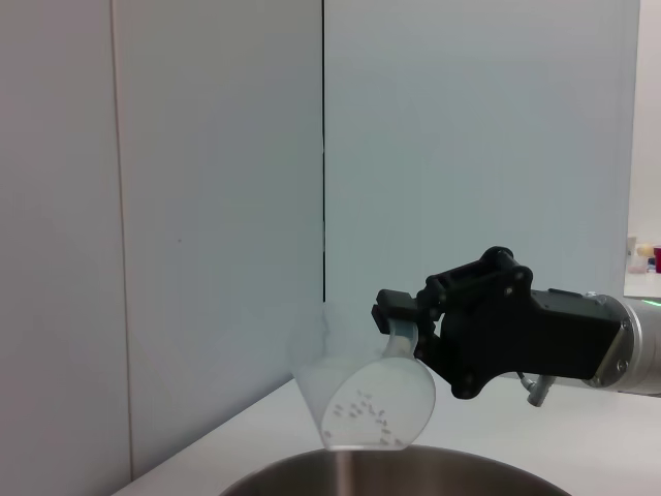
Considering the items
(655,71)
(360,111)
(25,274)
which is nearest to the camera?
(25,274)

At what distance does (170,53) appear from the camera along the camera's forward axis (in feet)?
1.94

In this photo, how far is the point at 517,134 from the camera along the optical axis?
78.7 centimetres

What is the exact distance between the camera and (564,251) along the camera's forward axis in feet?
2.58

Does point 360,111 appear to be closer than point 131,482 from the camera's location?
No

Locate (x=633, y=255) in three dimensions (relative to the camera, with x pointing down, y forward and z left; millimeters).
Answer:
(15, 1966, -959)

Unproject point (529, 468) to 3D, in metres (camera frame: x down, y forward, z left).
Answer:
(0.200, 0.584, -0.189)

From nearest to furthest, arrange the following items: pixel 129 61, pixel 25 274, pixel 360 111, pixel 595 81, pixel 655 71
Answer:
pixel 25 274, pixel 129 61, pixel 595 81, pixel 360 111, pixel 655 71

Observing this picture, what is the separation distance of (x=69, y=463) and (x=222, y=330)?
0.22 meters

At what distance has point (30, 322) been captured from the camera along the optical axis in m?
0.48

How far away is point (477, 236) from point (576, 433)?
27.4 cm

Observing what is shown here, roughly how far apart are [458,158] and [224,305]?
35.9 centimetres

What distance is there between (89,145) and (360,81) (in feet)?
1.45

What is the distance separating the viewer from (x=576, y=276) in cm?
78.4

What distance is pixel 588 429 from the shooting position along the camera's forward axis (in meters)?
0.67

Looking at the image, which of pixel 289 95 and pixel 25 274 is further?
pixel 289 95

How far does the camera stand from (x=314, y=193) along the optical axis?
0.87m

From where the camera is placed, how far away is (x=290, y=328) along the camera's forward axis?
0.83 m

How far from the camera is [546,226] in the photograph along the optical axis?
78.9 centimetres

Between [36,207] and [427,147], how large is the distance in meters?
0.51

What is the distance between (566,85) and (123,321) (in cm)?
57.1

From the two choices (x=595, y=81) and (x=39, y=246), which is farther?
(x=595, y=81)

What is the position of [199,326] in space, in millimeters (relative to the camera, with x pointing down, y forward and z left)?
(79, 660, 130)
